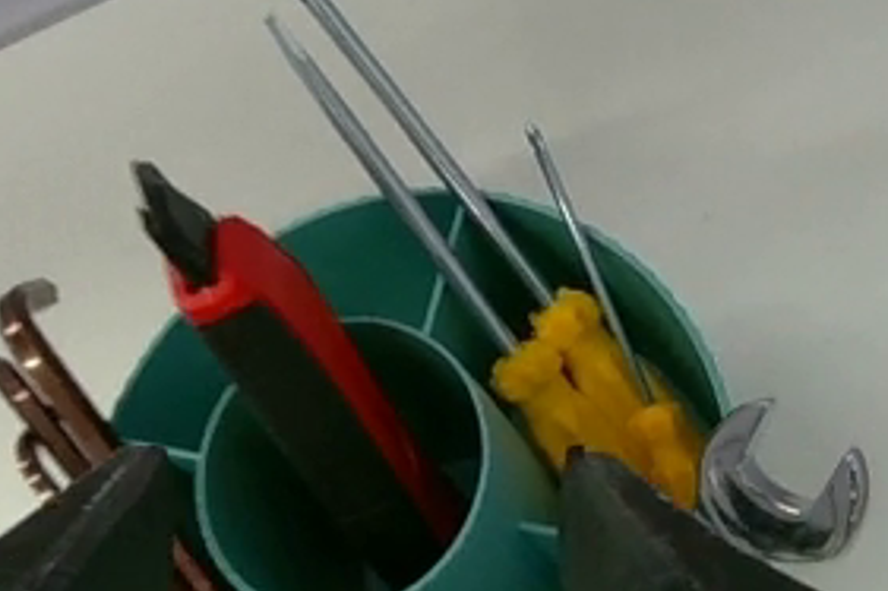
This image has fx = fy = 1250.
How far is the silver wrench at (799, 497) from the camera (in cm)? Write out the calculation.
Real span ≈ 2.8 cm
Edges: (708, 446), (854, 529)
Span in pixels = √((854 - 708)² + (529 - 446)²) = 168 px
Depth = focal length · real span / span in pixels = 1250 · 2.8 / 168 = 20.8 cm
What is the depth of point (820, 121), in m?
0.366
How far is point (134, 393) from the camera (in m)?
0.300
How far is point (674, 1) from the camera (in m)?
0.402
